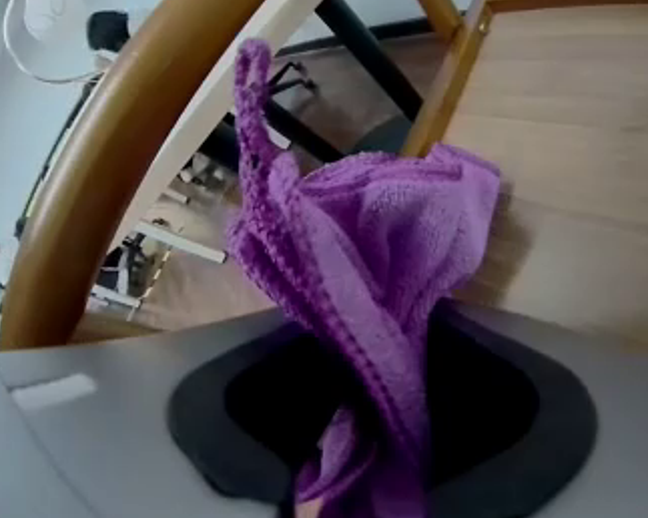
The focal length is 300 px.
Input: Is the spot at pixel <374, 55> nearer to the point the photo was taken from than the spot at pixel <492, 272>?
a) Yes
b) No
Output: b)
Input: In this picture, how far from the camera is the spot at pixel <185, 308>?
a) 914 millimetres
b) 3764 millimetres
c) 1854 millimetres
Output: c)
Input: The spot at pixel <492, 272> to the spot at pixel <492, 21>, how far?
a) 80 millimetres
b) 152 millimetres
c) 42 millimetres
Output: b)
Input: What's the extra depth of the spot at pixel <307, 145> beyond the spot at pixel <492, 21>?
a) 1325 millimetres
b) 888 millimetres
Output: b)
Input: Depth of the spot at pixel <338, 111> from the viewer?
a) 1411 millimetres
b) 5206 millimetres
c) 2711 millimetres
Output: a)
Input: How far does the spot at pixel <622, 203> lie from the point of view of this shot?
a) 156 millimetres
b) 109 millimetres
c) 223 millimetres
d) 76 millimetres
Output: d)
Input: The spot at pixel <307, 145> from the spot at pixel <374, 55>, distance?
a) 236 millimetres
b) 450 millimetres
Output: b)
